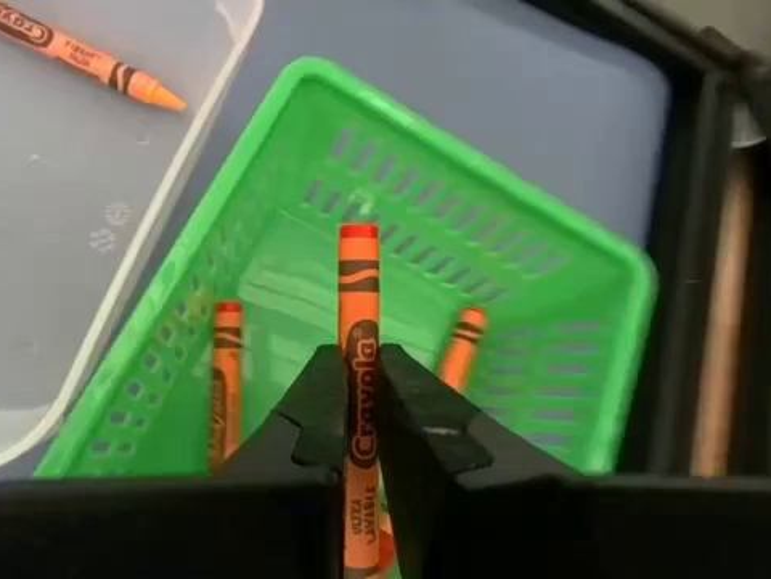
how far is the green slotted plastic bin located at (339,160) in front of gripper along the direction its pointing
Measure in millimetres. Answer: 60 millimetres
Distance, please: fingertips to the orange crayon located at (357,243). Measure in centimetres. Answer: 2.9 centimetres
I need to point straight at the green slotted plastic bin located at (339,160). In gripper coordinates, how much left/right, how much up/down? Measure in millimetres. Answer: left 5 millimetres and up 38 millimetres
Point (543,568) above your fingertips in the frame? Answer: no
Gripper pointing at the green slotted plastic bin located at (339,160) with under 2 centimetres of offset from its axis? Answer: no
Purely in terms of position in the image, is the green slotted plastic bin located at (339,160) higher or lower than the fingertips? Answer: higher
